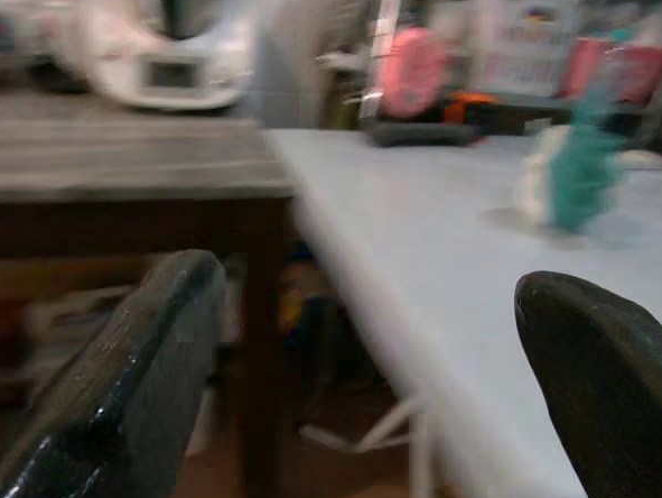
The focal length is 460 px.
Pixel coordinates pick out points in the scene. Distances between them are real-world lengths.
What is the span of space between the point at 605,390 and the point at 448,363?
19.4 cm

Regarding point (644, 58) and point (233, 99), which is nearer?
point (233, 99)

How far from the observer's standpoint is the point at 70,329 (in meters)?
0.942

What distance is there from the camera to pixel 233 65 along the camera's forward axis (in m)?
0.837

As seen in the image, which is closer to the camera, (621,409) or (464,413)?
(621,409)

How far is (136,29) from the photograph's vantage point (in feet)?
2.684

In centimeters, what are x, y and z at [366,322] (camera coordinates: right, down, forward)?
(2.7, 5.5, 34.3)

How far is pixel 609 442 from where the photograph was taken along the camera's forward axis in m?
0.069

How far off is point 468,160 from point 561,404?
696 millimetres

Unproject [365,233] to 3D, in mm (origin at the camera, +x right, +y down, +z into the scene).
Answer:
(32, -14, 420)

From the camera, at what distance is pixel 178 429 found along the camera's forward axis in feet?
0.250

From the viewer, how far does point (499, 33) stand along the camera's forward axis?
2.805ft

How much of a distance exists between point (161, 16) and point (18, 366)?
839mm

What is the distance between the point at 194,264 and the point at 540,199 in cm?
42.2

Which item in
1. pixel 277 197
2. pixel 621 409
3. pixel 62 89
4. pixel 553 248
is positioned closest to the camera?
pixel 621 409

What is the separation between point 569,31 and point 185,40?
0.743 m

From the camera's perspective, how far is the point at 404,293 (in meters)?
0.326

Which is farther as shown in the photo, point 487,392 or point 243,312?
point 243,312

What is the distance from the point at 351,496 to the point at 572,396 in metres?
0.971

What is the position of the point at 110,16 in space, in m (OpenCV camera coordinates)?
(-0.393, -0.414, 0.814)

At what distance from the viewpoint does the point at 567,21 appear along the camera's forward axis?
0.879 meters

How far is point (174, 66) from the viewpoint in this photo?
0.815 metres

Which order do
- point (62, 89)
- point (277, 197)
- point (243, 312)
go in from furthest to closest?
point (62, 89) → point (243, 312) → point (277, 197)
